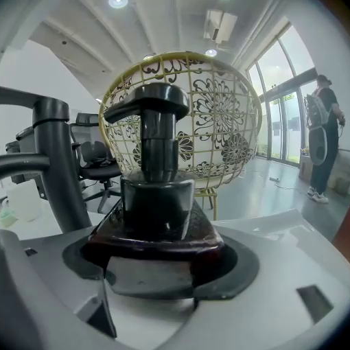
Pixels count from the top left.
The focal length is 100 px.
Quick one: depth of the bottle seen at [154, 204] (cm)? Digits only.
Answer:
6.2
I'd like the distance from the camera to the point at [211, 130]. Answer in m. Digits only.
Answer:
0.199
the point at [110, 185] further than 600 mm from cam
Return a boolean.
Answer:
True
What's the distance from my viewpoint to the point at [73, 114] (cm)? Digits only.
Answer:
160.8
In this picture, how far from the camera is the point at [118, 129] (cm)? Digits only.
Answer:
21.0
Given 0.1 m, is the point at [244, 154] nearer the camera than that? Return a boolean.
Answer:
False
